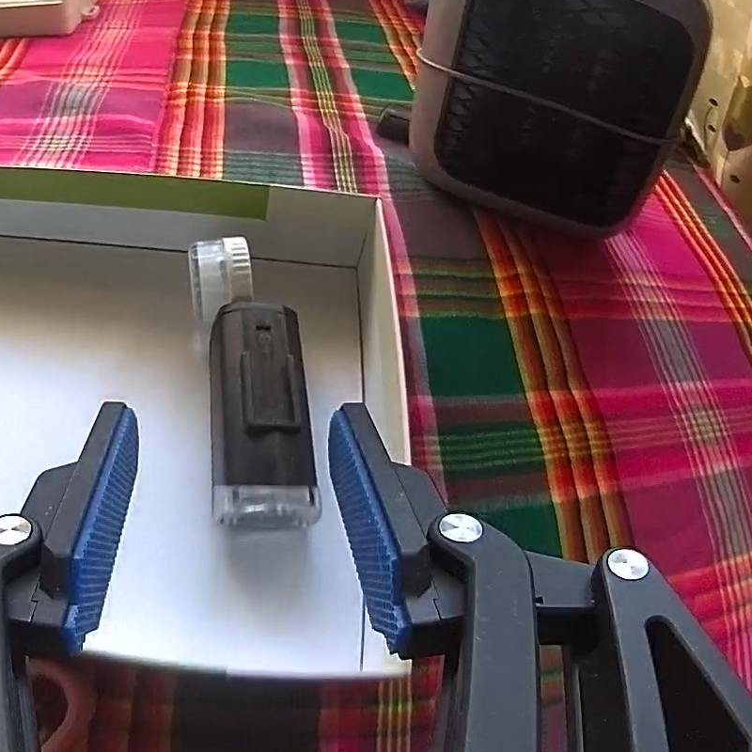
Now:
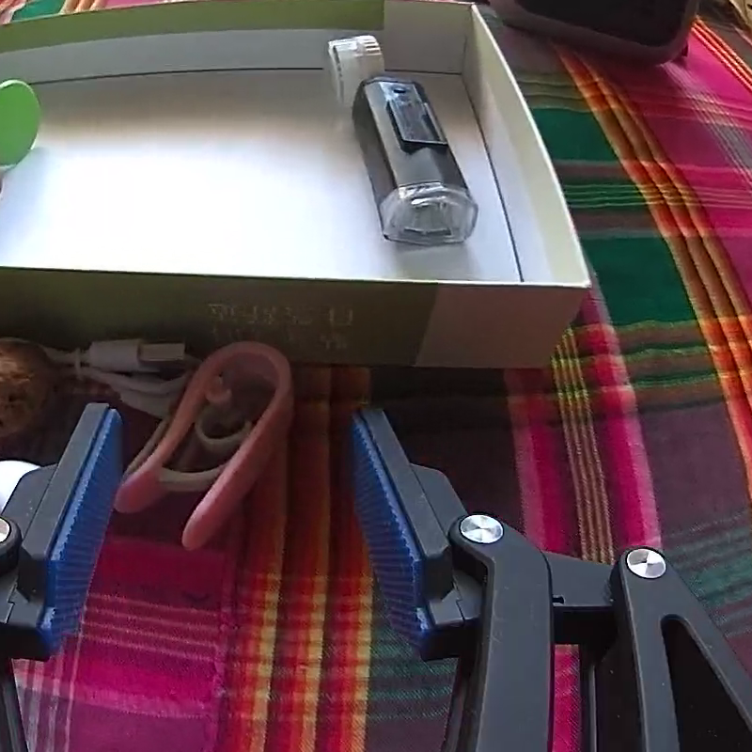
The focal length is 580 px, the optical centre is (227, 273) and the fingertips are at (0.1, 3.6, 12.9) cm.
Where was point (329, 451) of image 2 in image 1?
[128, 750]
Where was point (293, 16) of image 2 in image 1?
[163, 195]
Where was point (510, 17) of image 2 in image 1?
[433, 178]
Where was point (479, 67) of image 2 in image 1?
[372, 279]
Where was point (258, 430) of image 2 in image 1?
[54, 738]
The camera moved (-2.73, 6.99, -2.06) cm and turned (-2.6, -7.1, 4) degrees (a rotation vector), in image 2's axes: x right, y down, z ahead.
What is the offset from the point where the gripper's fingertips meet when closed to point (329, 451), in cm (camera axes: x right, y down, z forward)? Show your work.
Match in image 1: (128, 750)
Lens distortion: too large to triangulate
Depth ~ 13.2 cm
Right of the camera ~ 2.4 cm
Down from the camera ~ 4.2 cm
Offset = (right, down, depth) - fingertips = (2.4, 4.2, 13.2) - (0.1, 3.6, 12.9) = (2.3, 0.6, 0.3) cm
Is that point where the fingertips would close? maybe
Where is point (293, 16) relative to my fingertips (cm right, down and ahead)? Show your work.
Match in image 1: (163, 195)
Lens distortion: too large to triangulate
Depth ~ 21.8 cm
Right of the camera ~ 2.7 cm
Down from the camera ~ -10.4 cm
Offset = (right, down, depth) - fingertips = (2.7, -10.4, 21.8) - (0.1, 3.6, 12.9) = (2.6, -14.0, 8.9) cm
Is that point where the fingertips would close? no
